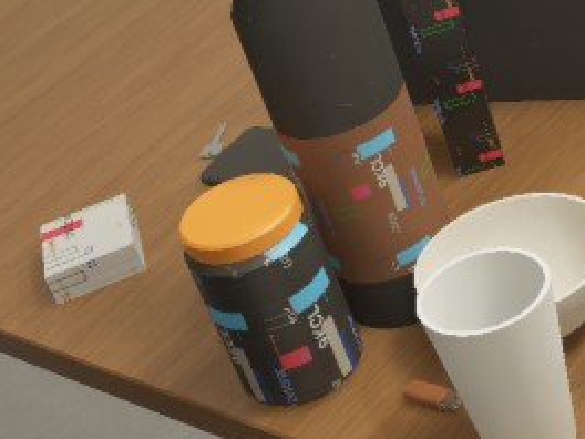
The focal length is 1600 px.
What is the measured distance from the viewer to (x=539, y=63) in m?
1.218

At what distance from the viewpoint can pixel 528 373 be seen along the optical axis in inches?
34.18

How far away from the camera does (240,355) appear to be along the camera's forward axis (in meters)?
1.019

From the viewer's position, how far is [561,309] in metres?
0.950

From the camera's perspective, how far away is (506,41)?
47.87 inches

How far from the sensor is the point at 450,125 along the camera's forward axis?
117.0cm

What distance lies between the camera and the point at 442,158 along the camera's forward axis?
4.022 ft

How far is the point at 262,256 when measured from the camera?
3.189 feet

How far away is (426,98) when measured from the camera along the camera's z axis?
1.295m
